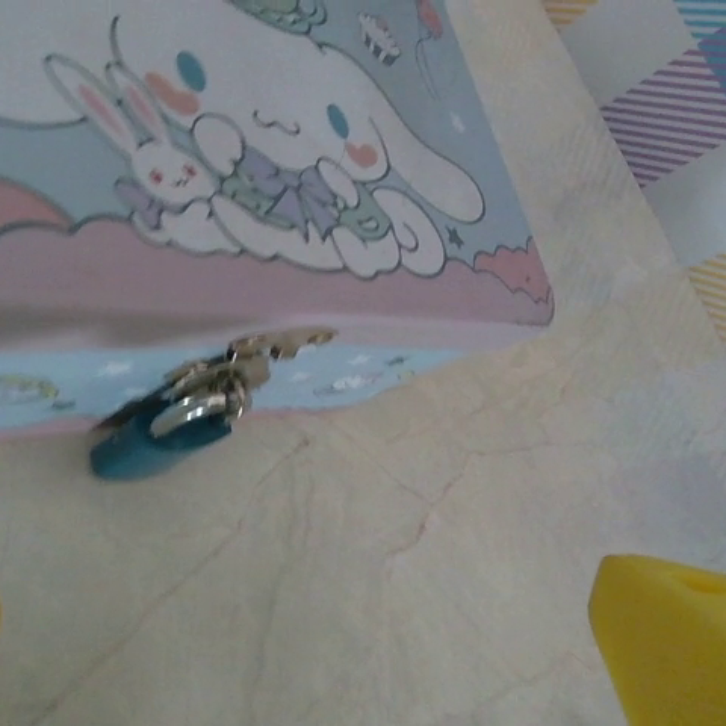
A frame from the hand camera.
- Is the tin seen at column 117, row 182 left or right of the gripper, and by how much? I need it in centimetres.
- Left by 2.4 centimetres.
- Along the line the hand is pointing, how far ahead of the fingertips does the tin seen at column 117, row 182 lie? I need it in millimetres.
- 17 millimetres.
